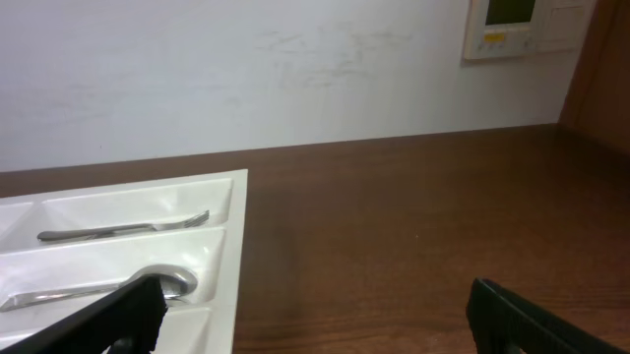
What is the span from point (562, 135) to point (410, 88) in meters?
0.301

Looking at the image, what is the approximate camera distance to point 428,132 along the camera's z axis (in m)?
0.633

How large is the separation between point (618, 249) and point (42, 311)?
1.920ft

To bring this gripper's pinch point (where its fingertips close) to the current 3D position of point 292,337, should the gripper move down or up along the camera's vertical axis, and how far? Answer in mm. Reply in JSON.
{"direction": "down", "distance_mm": 103}

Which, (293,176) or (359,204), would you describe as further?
(293,176)

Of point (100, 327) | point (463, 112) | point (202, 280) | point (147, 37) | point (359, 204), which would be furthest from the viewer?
point (463, 112)

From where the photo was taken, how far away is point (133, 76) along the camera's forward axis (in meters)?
0.542

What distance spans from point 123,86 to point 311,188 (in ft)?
1.230

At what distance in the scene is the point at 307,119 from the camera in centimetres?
60.1

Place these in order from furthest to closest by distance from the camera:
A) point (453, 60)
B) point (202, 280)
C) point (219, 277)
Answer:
1. point (453, 60)
2. point (202, 280)
3. point (219, 277)

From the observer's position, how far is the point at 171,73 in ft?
1.785

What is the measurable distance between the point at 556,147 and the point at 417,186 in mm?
296

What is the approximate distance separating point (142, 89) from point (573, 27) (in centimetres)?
76.5

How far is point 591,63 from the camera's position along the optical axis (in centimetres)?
57.6

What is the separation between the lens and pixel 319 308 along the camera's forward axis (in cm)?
29.4

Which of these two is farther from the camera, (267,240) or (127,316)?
(267,240)

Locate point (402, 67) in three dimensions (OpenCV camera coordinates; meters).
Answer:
(0.161, -0.194, 0.568)

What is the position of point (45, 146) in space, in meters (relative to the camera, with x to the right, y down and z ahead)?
(-0.495, -0.055, 0.587)

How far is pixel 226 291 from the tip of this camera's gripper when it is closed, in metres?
0.186

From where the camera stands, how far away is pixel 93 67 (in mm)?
531

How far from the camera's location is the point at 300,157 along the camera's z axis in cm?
57.4

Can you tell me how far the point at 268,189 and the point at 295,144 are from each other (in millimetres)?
163

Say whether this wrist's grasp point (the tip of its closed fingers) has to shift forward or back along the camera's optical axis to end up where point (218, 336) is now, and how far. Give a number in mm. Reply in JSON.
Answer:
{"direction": "forward", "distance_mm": 127}

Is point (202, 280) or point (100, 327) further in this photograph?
point (202, 280)

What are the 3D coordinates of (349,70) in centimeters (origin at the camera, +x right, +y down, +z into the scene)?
(6.7, -18.7, 56.4)

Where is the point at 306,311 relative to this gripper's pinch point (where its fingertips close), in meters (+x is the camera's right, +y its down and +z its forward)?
(-0.005, 0.090, 0.198)

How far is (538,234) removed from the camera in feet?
1.194
